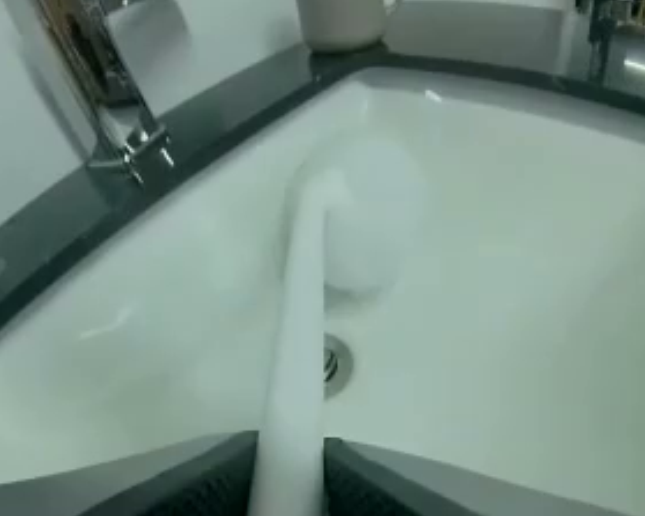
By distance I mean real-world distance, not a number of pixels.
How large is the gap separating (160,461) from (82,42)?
262mm

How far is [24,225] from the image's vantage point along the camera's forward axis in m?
0.219

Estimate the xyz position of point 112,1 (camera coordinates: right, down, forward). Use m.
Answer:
(-0.150, -0.189, 0.194)

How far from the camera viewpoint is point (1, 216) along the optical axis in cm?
22.9

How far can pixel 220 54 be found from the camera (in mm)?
342

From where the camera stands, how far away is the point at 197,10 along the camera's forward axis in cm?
29.9

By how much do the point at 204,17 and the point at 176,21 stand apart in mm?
34

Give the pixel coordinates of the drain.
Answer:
(334, 357)

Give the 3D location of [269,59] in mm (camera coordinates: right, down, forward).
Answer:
(-61, -240, 384)

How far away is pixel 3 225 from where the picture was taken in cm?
23.1

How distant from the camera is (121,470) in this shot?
0.069m

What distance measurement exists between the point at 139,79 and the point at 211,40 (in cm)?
9.4

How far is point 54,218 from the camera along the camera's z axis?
215mm

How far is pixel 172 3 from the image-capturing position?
278 millimetres
